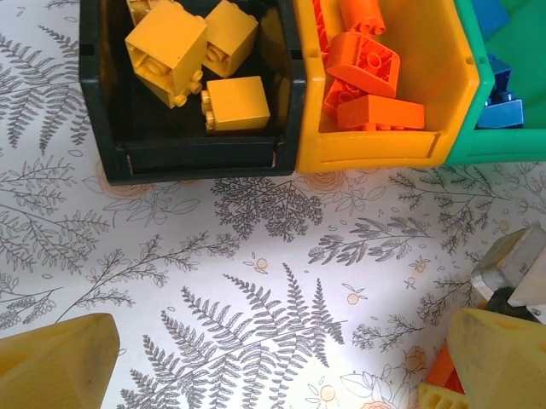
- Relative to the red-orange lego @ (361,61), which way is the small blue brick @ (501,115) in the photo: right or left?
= right
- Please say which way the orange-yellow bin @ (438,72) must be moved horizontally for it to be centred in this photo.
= left
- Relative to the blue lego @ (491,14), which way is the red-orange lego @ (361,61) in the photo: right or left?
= left
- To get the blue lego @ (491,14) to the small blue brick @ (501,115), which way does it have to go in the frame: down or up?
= down
